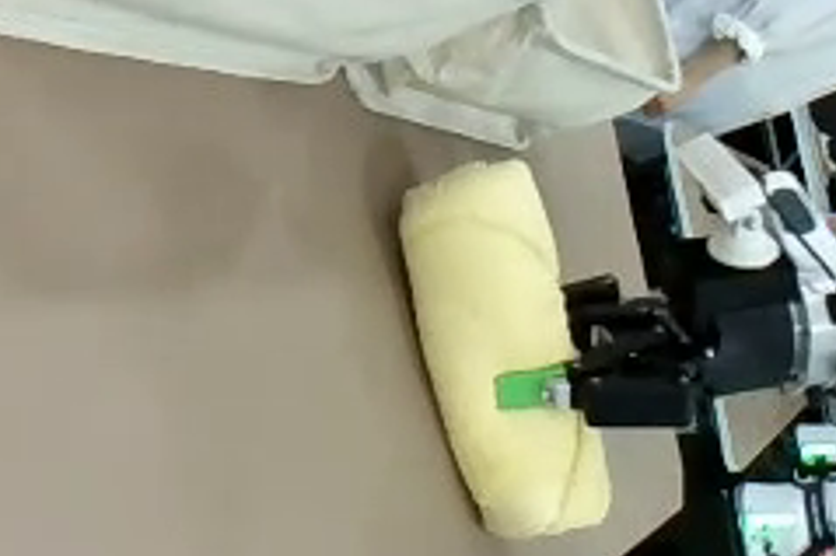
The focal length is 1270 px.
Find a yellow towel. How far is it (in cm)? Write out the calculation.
Position in the image: (477, 229)
Edges: (459, 167), (543, 532)
Span in the image = sqrt((543 - 459)^2 + (532 - 167)^2) = 375 px
Real span: about 20.5 cm
Depth = focal length * real span / span in the image = 1270 * 20.5 / 375 = 69.4 cm
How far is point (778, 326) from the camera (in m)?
0.685
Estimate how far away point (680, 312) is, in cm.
71.1
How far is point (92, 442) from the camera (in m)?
0.430
